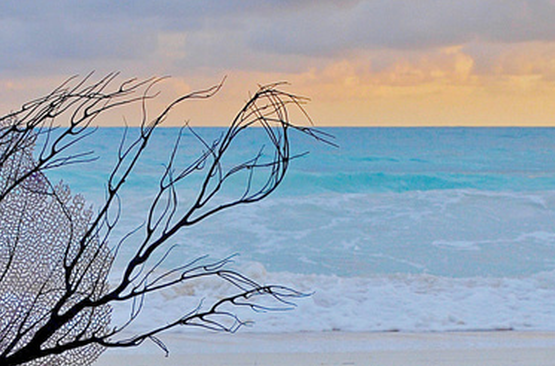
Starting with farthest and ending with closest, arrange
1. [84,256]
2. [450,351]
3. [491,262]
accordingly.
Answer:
[491,262] → [450,351] → [84,256]

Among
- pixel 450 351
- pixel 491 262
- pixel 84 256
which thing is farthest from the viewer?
pixel 491 262

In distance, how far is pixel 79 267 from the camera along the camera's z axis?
3322 mm

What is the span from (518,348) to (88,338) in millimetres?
4954

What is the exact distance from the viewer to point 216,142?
3.12m

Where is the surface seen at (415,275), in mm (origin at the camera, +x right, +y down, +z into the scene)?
(1810, 1224, 11440)

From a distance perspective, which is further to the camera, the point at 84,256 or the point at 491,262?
the point at 491,262

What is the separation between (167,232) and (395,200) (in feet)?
61.2

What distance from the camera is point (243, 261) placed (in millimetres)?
12799

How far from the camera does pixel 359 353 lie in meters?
7.06

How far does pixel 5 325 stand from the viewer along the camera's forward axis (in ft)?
10.8

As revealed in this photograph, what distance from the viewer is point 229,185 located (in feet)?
83.6

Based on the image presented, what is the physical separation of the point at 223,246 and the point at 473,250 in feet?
13.4

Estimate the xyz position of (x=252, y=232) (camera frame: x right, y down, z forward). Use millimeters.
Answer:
(-468, 916, 15850)

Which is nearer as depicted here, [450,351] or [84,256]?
[84,256]

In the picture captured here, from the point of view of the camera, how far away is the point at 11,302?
10.9 feet

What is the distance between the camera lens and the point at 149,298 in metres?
9.52

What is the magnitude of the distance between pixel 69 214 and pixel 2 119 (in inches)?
17.3

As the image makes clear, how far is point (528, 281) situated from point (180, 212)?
859cm

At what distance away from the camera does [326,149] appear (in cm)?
4217

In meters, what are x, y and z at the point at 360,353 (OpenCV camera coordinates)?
(0.68, 1.39, 7.06)

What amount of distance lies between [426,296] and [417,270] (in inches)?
93.0
